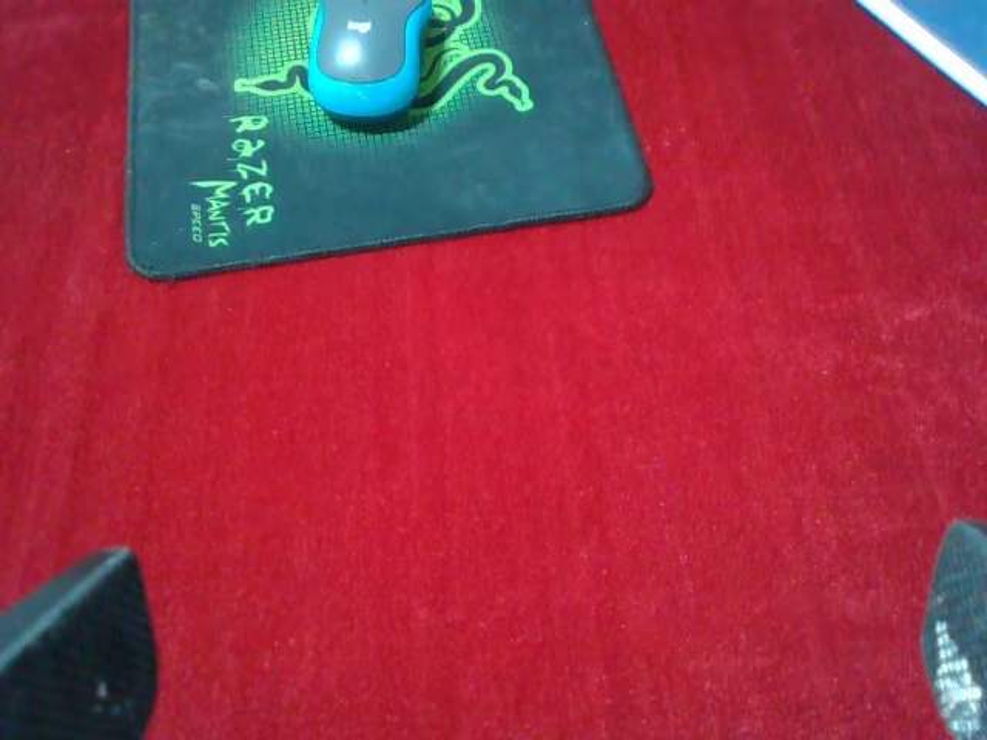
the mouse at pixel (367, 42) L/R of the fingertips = left
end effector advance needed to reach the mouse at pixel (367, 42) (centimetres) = 37.5
